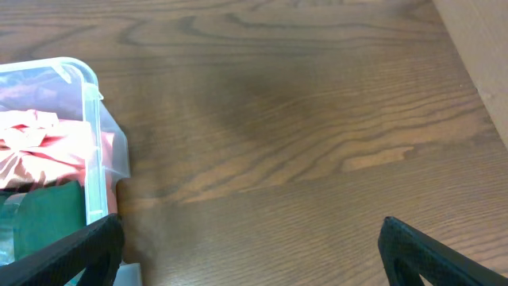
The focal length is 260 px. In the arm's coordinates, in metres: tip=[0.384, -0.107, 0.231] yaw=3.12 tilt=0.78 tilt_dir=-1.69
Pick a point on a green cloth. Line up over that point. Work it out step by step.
Green cloth: pixel (50, 218)
Where the gripper would land: (233, 235)
Offset right in the picture ≈ -0.170 m
Offset up in the picture ≈ 0.012 m
Picture right, in the arm's axes = (cos(yaw), sin(yaw)) = (cos(3.12), sin(3.12)) = (-1.000, 0.022)
Picture up, in the arm's axes = (-sin(yaw), cos(yaw)) = (-0.022, -1.000)
Move = offset right × picture right + offset up × picture up = -0.170 × (-1.000, 0.022) + 0.012 × (-0.022, -1.000) = (0.170, -0.016) m
Goal = tip + move = (0.384, -0.107) + (0.170, -0.016) = (0.554, -0.123) m
Distance to move = √(0.170² + (-0.016)²) = 0.171 m
Lined up to begin with (within 0.02 m)? 0.171 ≥ 0.02, so no
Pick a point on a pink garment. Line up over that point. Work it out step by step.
Pink garment: pixel (46, 142)
Where the gripper would land: (233, 235)
Offset right in the picture ≈ -0.201 m
Offset up in the picture ≈ 0.089 m
Picture right, in the arm's axes = (cos(yaw), sin(yaw)) = (cos(3.12), sin(3.12)) = (-1.000, 0.022)
Picture up, in the arm's axes = (-sin(yaw), cos(yaw)) = (-0.022, -1.000)
Move = offset right × picture right + offset up × picture up = -0.201 × (-1.000, 0.022) + 0.089 × (-0.022, -1.000) = (0.199, -0.093) m
Goal = tip + move = (0.384, -0.107) + (0.199, -0.093) = (0.583, -0.200) m
Distance to move = √(0.199² + (-0.093)²) = 0.220 m
Lined up to begin with (within 0.02 m)? 0.220 ≥ 0.02, so no
